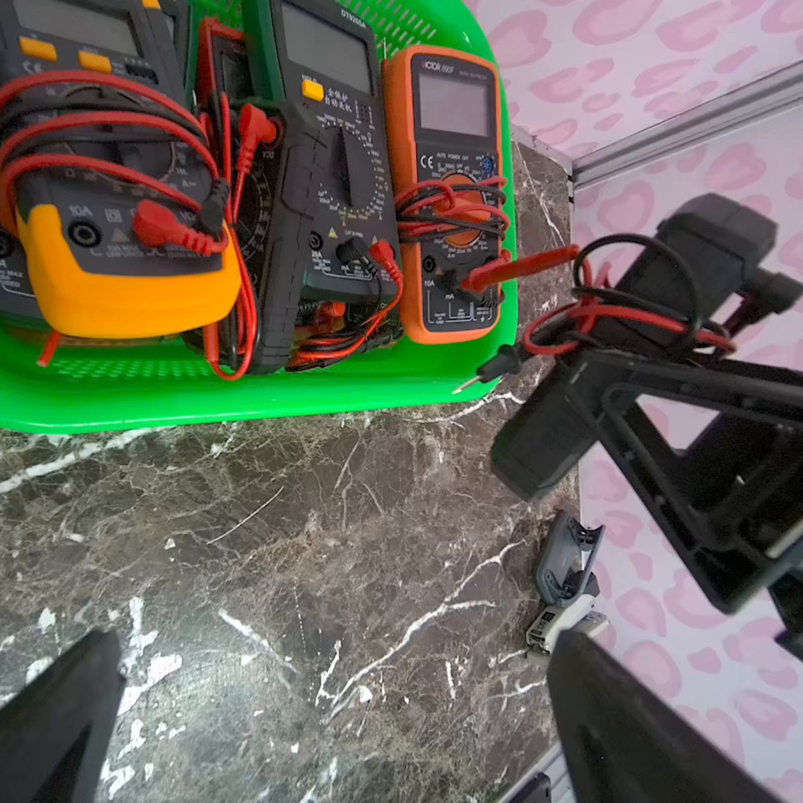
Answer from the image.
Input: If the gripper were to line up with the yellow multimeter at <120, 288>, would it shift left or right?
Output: left
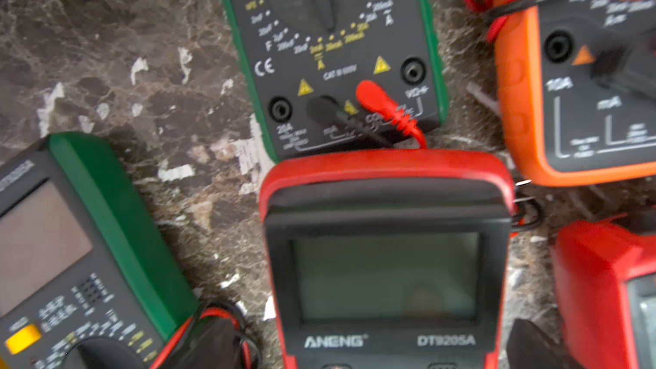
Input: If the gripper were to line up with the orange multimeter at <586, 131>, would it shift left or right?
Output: right
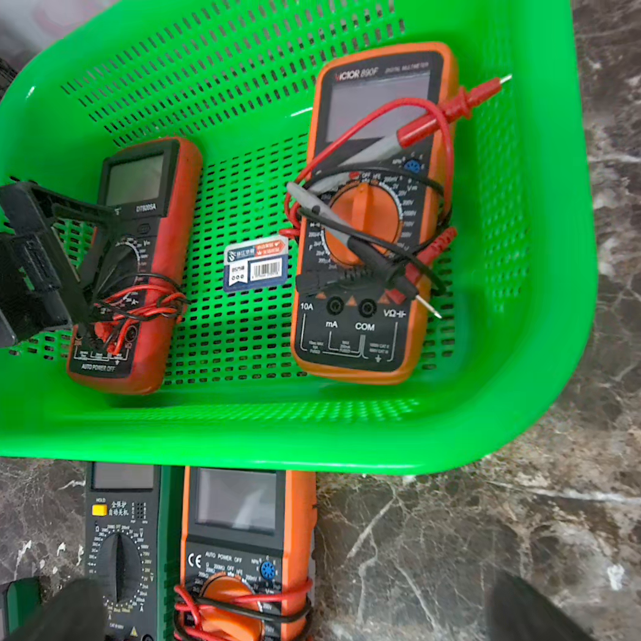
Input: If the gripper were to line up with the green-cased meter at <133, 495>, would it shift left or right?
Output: left
